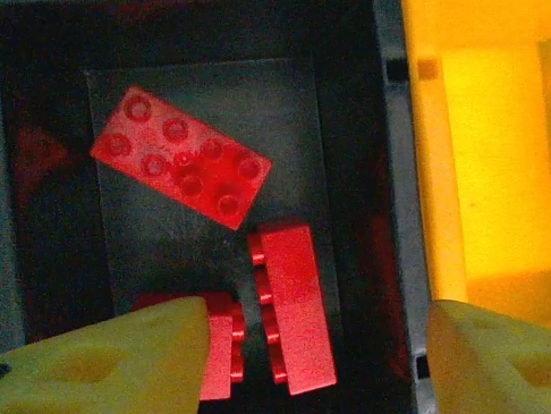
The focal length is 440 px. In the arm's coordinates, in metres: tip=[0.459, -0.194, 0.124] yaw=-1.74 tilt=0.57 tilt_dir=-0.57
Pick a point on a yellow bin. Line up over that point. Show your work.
Yellow bin: pixel (493, 138)
Going straight down, the gripper lands at: (268, 258)
Error right in the image ≈ 0.118 m
Error up in the image ≈ 0.052 m
Image right, in the arm's axes = (cos(yaw), sin(yaw)) = (cos(-1.74), sin(-1.74)) = (-0.168, -0.986)
Image up, in the arm's axes = (-sin(yaw), cos(yaw)) = (0.986, -0.168)
Move = error right · image right + error up · image up = 0.118 · (-0.168, -0.986) + 0.052 · (0.986, -0.168) = (0.031, -0.125) m
Target = tip + move = (0.459, -0.194) + (0.031, -0.125) = (0.490, -0.319) m
Distance to move = √(0.031² + (-0.125)²) = 0.129 m
Already lined up (within 0.02 m)? 0.129 ≥ 0.02, so no
